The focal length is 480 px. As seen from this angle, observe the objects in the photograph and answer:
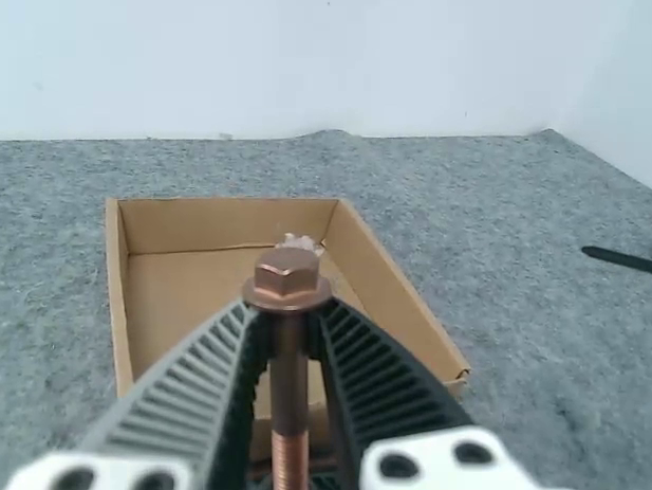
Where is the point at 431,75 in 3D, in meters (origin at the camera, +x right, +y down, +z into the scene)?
(0.139, -0.222, 0.628)

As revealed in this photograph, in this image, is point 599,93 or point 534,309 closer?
point 534,309

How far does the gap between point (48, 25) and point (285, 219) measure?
28.5cm

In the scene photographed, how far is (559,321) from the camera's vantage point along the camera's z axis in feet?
1.307

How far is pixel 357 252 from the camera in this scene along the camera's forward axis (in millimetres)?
370

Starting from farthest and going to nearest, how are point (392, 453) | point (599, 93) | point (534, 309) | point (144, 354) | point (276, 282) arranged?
point (599, 93)
point (534, 309)
point (144, 354)
point (276, 282)
point (392, 453)

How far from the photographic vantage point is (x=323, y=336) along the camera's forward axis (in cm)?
10.8

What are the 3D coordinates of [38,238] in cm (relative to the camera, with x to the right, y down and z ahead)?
(-21.3, -0.5, 35.7)

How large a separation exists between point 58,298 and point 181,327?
0.081 m

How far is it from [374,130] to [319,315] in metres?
0.561

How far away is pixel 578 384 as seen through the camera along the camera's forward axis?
340mm

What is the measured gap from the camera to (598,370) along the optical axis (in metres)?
0.357

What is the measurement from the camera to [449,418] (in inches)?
3.26

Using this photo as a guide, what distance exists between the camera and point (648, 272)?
0.494 m

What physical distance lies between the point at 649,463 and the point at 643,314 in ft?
0.579

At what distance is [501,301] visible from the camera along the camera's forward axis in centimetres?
40.5

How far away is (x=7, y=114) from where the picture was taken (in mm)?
462

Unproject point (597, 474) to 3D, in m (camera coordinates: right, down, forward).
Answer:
(0.159, 0.135, 0.279)

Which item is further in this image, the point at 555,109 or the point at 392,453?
the point at 555,109

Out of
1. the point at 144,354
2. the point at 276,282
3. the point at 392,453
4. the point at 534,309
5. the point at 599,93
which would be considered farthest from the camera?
the point at 599,93

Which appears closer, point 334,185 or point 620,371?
point 620,371

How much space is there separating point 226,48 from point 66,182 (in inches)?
8.24

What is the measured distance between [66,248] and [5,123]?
0.204 meters
